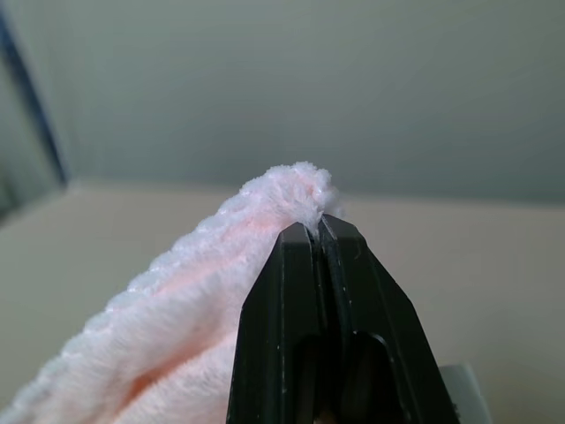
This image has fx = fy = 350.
### What's the camera's distance to the surface at (394,322), in meters? Roughly is fine. Reply in plain English.
Around 0.06 metres.

### Distance of the surface at (178,399) from the lens, in meters? Roughly is fine. Reply in plain English.
Depth: 0.08 metres.

### Which is at a greater distance from the camera, the surface at (190,294) or the surface at (309,270)? Reply in plain English.
The surface at (190,294) is more distant.

### Please determine how far apart the surface at (302,292) and the surface at (178,399) are. Answer in meters. Roughly is fine. Reply in plain English.
I get 0.05 metres.

### Please tell me whether the surface at (91,359) or the surface at (302,292) is farther from the camera. Reply in plain English.
The surface at (91,359), by depth.

